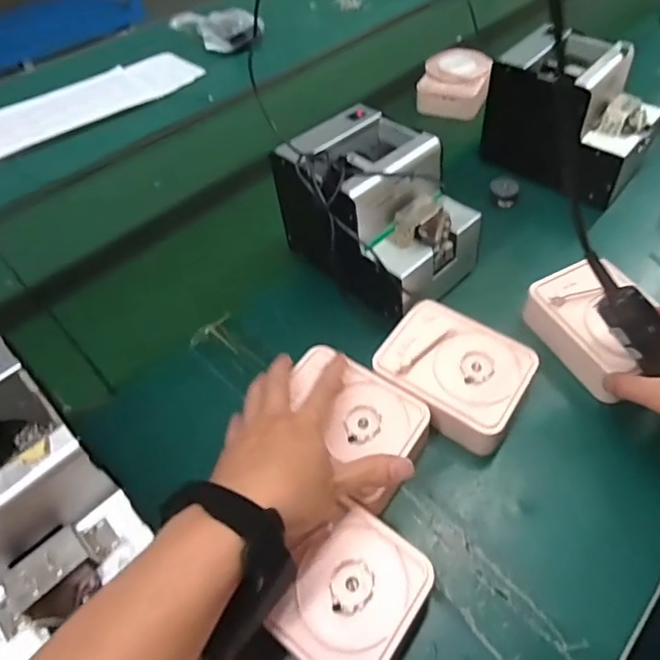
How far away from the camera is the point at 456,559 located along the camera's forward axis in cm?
43.0

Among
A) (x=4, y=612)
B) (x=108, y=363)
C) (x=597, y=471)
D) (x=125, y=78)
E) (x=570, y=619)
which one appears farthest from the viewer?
(x=125, y=78)

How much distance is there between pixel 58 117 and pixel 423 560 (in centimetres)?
90.3

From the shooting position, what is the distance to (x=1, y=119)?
904 millimetres

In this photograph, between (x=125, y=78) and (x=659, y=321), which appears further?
(x=125, y=78)

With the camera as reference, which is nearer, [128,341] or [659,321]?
[659,321]

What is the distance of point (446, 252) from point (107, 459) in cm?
37.4

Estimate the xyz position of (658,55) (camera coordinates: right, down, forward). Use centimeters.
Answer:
(61.9, -51.6, 93.0)

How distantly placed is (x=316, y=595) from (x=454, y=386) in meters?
0.193

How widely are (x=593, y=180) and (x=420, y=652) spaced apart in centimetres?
52.0

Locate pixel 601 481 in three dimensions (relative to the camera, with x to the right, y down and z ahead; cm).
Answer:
(22.0, 12.0, 43.9)

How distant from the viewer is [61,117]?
905 mm

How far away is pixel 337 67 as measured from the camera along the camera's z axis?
0.876m

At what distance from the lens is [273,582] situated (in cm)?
33.9

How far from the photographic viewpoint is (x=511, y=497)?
0.450 metres

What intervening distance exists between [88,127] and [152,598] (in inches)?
32.91

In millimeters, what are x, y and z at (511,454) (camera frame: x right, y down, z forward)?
(159, 106, 473)

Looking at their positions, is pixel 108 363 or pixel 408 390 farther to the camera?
pixel 108 363

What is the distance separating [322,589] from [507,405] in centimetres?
20.0

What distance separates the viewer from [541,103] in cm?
60.3

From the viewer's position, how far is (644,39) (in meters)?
0.944

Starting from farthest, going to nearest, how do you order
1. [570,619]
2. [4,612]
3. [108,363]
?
[108,363] → [570,619] → [4,612]

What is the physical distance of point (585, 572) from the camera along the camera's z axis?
0.410 m
